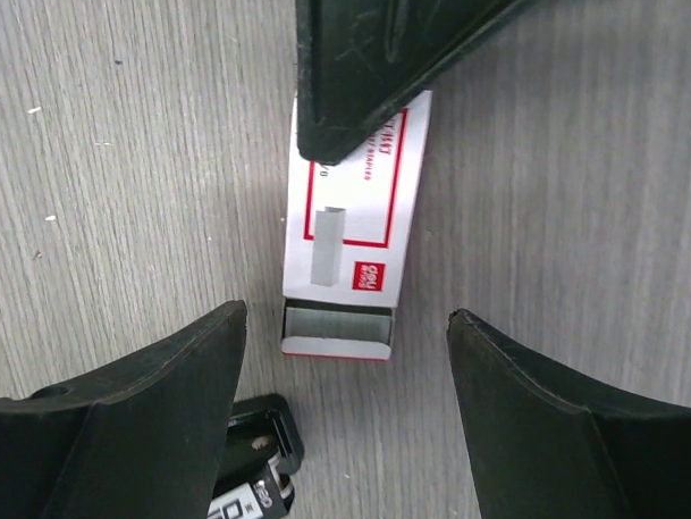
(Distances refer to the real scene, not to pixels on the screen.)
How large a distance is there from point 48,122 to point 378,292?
0.120m

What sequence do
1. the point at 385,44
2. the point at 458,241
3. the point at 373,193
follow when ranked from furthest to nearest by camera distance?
the point at 458,241
the point at 373,193
the point at 385,44

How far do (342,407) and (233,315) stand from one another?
62mm

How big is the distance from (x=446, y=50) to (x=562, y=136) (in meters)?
0.065

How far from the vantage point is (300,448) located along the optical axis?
0.565ft

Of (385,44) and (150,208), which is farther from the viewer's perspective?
(150,208)

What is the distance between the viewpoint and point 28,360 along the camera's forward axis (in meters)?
0.165

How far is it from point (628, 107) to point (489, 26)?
2.96 inches

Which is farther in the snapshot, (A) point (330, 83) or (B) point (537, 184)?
(B) point (537, 184)

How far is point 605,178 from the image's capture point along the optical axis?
0.150 meters

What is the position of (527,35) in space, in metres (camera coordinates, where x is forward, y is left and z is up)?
(0.139, -0.058, 0.071)

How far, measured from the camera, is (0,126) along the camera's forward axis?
14.4cm

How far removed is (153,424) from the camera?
83mm

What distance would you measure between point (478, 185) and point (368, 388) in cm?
8.5

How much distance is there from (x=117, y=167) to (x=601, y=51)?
0.162 m

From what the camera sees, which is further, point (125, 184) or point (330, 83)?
point (125, 184)

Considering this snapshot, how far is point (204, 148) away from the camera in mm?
147

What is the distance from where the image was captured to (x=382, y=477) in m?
0.179

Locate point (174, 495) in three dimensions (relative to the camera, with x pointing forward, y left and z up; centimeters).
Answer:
(9.3, 3.6, -5.0)

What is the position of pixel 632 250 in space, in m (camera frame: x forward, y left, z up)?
(0.156, -0.103, 0.003)

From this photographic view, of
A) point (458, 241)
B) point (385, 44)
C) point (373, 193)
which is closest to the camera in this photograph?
point (385, 44)

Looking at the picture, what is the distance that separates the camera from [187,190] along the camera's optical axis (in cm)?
15.0

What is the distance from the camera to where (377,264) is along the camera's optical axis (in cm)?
14.3
